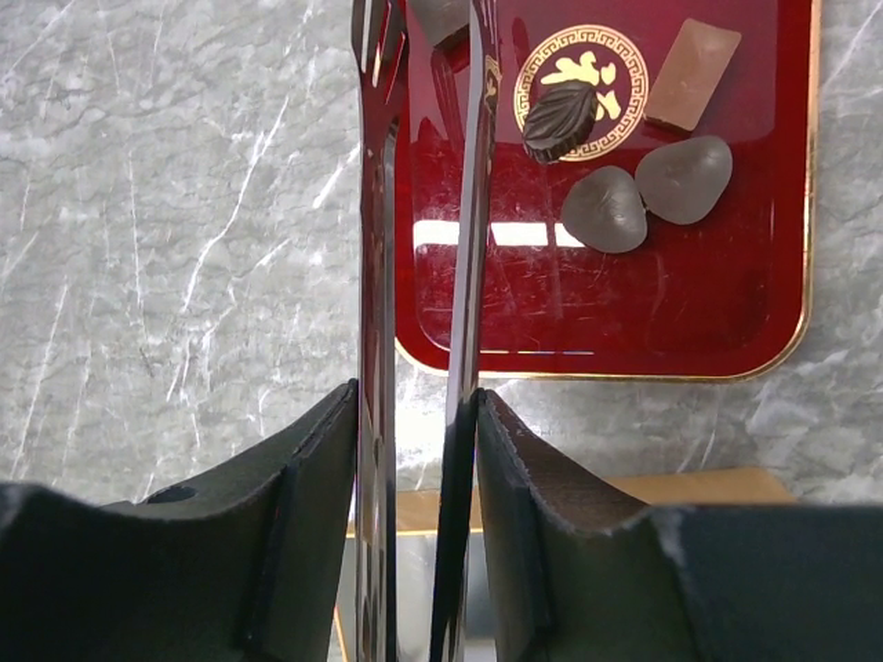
Measured across, the chocolate at (704, 48) comes to 2 cm.
The chocolate at (704, 48) appears at a camera distance of 20 cm.
The distance between the lens and the red tray at (709, 302) is 22 cm.
Straight-line distance, the red tray at (709, 302) to the chocolate at (704, 48): 10 cm.
